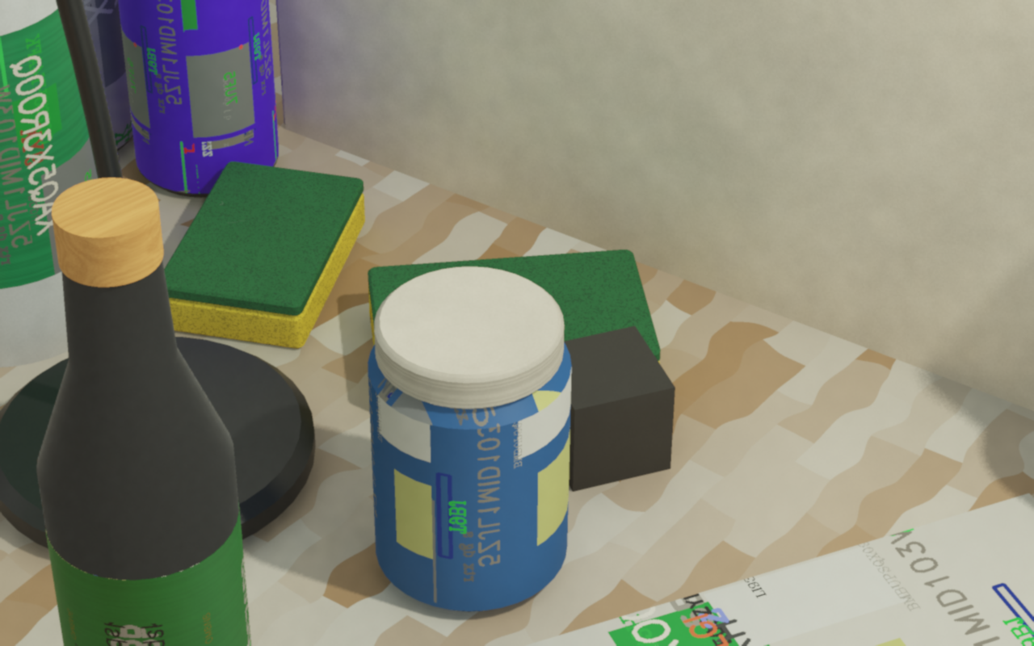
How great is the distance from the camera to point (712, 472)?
935 mm

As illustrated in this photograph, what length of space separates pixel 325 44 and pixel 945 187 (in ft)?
1.007

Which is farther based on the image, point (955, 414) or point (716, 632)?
point (955, 414)

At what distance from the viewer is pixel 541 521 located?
2.795ft

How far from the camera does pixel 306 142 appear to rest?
1123 millimetres

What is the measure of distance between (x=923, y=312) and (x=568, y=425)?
7.77 inches

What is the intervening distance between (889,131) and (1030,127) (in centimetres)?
6.0

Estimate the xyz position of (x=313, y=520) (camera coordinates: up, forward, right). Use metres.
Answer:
(-0.076, 0.911, -0.078)

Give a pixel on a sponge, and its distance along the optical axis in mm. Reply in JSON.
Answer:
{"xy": [264, 253], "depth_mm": 1009}

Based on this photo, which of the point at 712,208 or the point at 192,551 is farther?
the point at 712,208

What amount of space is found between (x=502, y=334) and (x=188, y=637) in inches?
6.22

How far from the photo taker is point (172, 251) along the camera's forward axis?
3.451 feet

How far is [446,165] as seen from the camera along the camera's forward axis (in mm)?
1083

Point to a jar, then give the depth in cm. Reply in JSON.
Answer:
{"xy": [470, 438], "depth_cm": 81.4}

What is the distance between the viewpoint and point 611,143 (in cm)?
101.9

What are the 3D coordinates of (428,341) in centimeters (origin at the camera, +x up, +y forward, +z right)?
(-0.6, 81.8, -3.0)

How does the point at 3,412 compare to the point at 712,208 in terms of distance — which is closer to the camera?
the point at 3,412

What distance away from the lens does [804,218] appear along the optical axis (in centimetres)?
98.1

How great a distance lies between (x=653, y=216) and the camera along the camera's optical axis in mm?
1028
